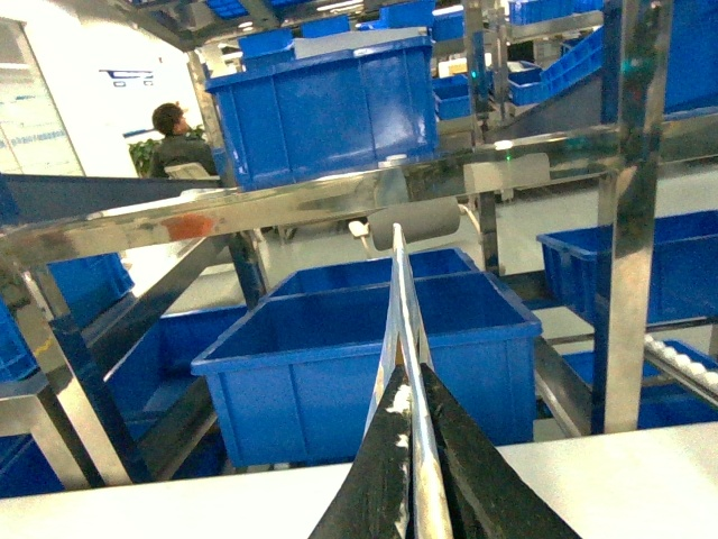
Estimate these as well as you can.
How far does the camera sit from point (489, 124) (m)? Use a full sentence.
From where the picture was taken, point (489, 124) is about 1.09 metres away.
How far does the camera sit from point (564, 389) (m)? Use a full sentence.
From where the picture was taken, point (564, 389) is about 0.72 metres away.
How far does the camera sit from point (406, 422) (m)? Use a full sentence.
From where the picture was taken, point (406, 422) is about 0.08 metres away.
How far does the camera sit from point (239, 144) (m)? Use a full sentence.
From where the picture was taken, point (239, 144) is about 0.71 metres away.
